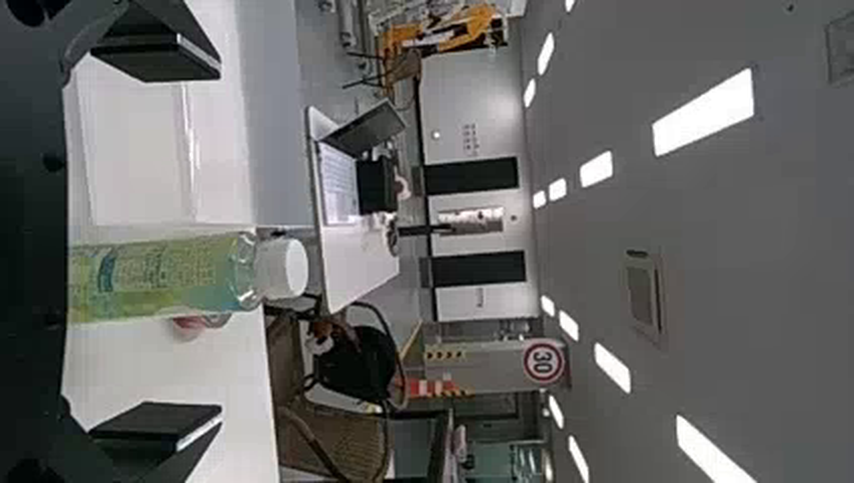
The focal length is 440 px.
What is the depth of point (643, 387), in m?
3.964
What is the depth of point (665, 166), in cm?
333.4
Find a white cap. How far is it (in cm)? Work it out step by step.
Position in the image: (280, 256)
Edge pixels: (280, 238), (280, 296)
Size in pixels = 296 - 238 = 58 px
Physical size ≈ 3.8 cm
Depth = focal length × physical size / size in pixels = 440 × 3.8 / 58 = 28.8 cm
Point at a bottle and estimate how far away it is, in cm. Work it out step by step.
Position in the image: (202, 276)
Edge pixels: (184, 240), (190, 315)
Size in pixels = √((190 - 184)² + (315 - 240)²) = 75 px
Physical size ≈ 4.8 cm
Depth = focal length × physical size / size in pixels = 440 × 4.8 / 75 = 28.2 cm
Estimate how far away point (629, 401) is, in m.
4.271
